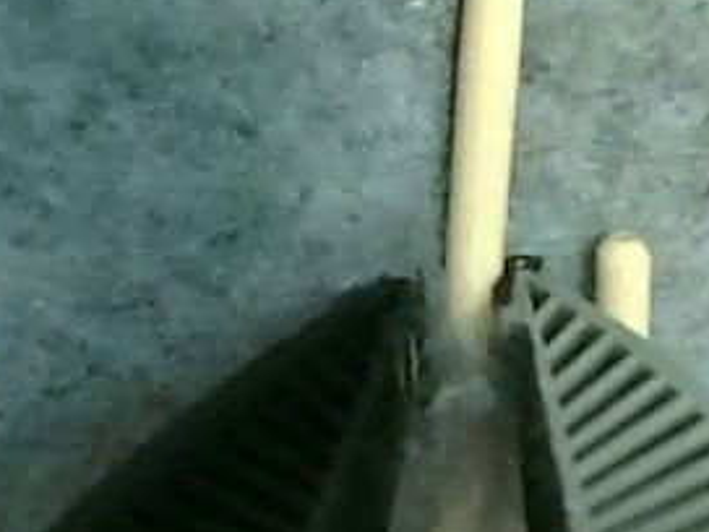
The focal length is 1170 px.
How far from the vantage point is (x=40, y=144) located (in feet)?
0.384

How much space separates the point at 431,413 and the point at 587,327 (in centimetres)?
2.5

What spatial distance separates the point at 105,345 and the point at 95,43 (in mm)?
33

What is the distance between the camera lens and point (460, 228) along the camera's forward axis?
11.8 cm

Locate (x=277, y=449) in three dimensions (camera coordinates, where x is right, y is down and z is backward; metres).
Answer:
(-0.006, 0.016, -0.105)

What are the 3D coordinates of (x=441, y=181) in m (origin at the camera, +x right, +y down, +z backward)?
(0.009, -0.008, -0.118)

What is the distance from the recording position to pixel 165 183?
119mm

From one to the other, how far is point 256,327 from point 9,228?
2.7cm

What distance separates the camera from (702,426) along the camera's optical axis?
10.0cm

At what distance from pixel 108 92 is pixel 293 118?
0.018 meters

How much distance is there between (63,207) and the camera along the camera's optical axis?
120 mm

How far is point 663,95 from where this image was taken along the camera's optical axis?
113mm

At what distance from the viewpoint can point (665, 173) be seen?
11.7 cm

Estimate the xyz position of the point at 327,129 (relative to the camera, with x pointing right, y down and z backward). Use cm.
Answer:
(-0.3, -1.3, -11.6)

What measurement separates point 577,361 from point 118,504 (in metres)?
0.041

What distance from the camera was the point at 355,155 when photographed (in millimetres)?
117

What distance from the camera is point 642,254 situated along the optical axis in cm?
11.9
